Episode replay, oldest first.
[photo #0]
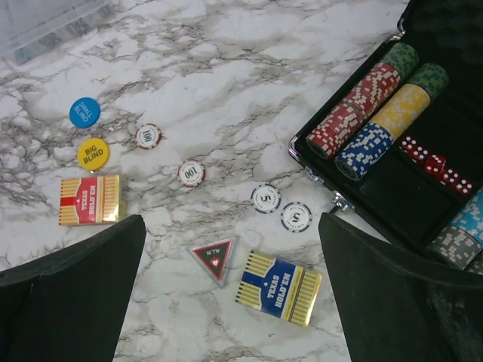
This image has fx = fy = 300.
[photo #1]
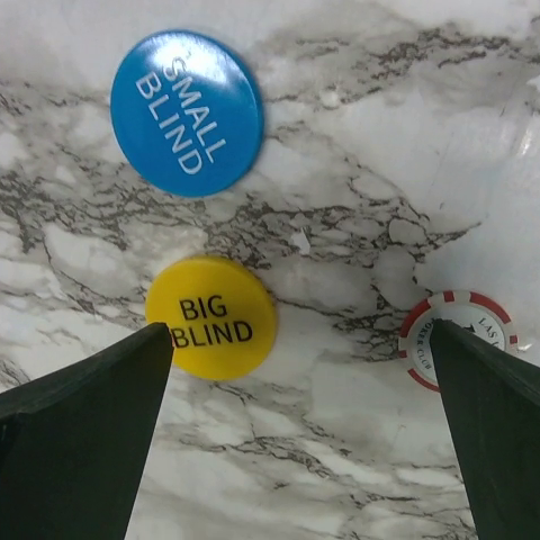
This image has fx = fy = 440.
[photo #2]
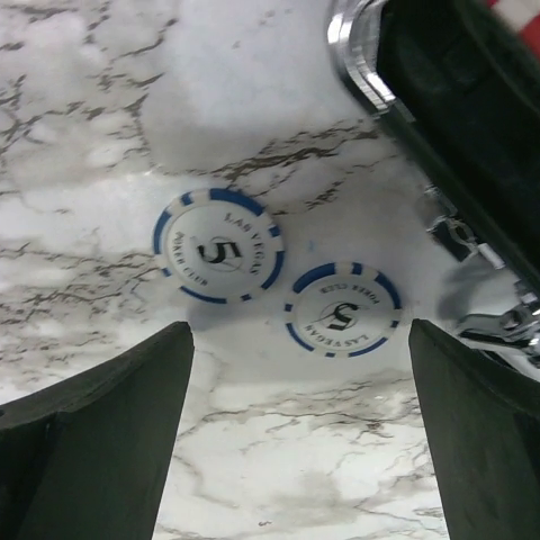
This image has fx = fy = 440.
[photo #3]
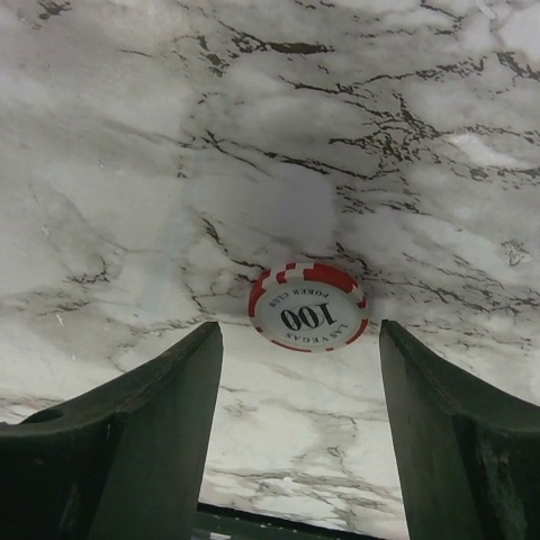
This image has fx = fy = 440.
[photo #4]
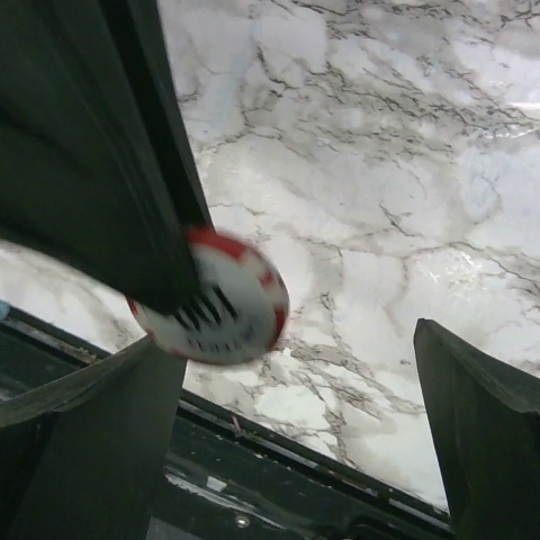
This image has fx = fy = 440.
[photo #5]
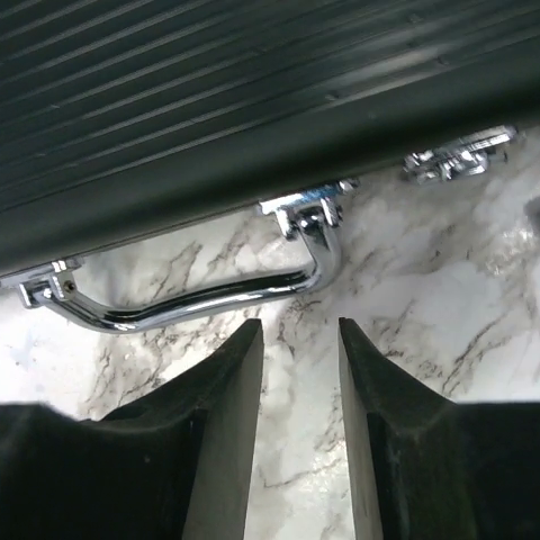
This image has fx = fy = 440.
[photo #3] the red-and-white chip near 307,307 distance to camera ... 14 cm
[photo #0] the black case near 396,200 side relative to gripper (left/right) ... Right
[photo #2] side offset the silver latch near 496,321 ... 6 cm to the right
